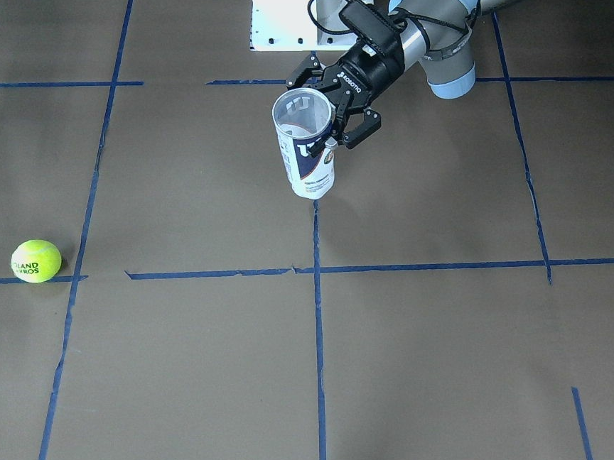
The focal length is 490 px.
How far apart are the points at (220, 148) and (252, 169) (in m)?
0.076
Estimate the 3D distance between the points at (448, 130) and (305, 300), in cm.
43.3
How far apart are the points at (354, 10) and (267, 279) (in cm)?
44.5
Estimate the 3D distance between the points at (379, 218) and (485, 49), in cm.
47.0
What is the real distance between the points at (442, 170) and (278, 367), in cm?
45.8
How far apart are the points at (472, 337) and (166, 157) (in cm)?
63.3
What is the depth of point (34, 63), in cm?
97.4
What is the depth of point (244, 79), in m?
0.996
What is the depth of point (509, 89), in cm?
101.2
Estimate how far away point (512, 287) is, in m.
0.838
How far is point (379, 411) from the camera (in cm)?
74.9
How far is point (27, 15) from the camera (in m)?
1.024
